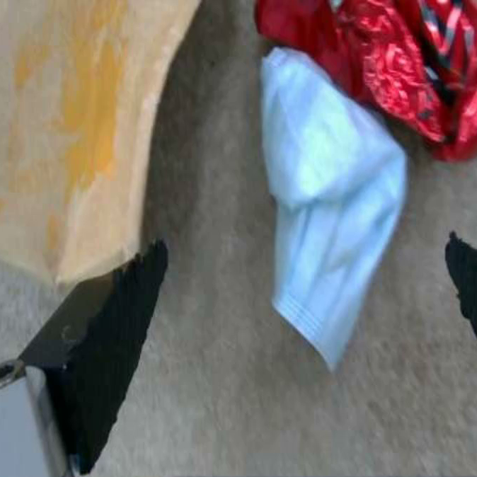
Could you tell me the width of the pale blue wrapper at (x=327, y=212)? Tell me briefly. About 0.064 m.
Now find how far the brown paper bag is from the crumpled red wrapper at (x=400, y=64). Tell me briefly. About 0.155 m, straight-line.
